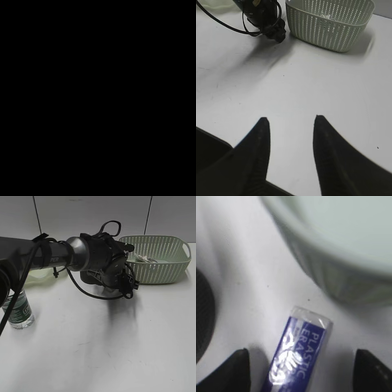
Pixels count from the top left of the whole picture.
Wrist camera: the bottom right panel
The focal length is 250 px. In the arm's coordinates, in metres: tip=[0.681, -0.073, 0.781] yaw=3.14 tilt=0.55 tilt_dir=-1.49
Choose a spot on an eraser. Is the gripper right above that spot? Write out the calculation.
Eraser: at (295, 369)
Spot straight below the gripper: (300, 365)
Offset right in the image ≈ -0.003 m
Offset up in the image ≈ -0.003 m
Image right, in the arm's axes = (cos(yaw), sin(yaw)) = (cos(3.14), sin(3.14)) = (-1.000, 0.002)
Image up, in the arm's axes = (-sin(yaw), cos(yaw)) = (-0.002, -1.000)
Move = offset right · image right + offset up · image up = -0.003 · (-1.000, 0.002) + (-0.003) · (-0.002, -1.000) = (0.003, 0.003) m
New position = tip + move = (0.681, -0.073) + (0.003, 0.003) = (0.684, -0.070) m
Distance to move = √(0.003² + 0.003²) = 0.004 m
Lined up (within 0.02 m)? 0.004 < 0.02, so yes
